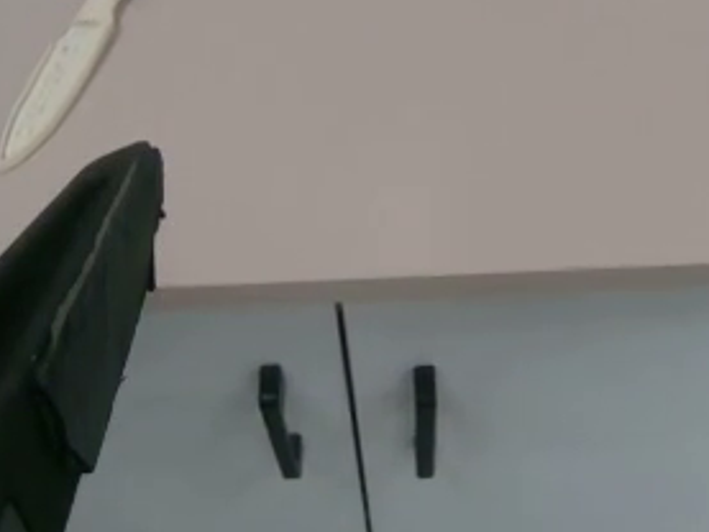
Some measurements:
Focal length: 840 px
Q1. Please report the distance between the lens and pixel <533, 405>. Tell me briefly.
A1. Pixel <533, 405> has a depth from the camera of 48.4cm.

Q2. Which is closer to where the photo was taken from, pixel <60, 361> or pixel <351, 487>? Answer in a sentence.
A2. Of pixel <60, 361> and pixel <351, 487>, nearest the camera position is pixel <60, 361>.

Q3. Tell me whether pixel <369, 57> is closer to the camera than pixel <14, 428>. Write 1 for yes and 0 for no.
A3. 0

